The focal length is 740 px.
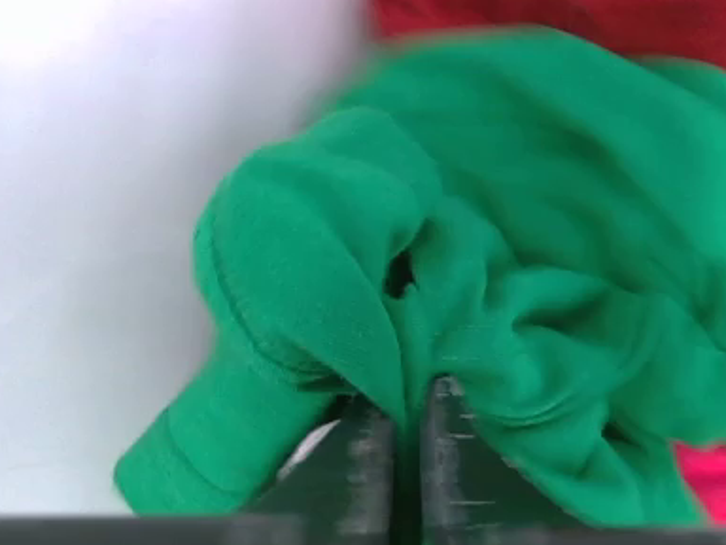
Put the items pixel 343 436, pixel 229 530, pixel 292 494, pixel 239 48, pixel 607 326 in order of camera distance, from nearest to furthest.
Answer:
pixel 229 530
pixel 292 494
pixel 343 436
pixel 607 326
pixel 239 48

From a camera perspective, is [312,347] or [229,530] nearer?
[229,530]

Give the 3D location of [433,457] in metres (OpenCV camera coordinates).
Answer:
(0.010, 0.025, 0.098)

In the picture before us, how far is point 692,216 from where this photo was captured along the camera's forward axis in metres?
0.18

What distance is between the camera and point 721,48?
0.21 metres

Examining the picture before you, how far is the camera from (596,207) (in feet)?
0.61

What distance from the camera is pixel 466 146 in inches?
7.81

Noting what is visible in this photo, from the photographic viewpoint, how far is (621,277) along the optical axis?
18.4 cm

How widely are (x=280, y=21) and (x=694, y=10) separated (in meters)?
0.15

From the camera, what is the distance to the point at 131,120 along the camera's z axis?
0.28 meters

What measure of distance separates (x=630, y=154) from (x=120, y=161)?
0.18m

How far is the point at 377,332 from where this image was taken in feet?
0.41

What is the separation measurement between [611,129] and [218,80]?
0.503 feet

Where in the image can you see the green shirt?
(602, 282)

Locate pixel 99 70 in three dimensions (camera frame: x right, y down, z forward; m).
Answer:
(-0.095, -0.073, 0.275)

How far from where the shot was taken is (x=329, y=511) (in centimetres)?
8.0

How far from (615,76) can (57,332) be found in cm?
22.1

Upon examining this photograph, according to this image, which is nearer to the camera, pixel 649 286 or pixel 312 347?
pixel 312 347
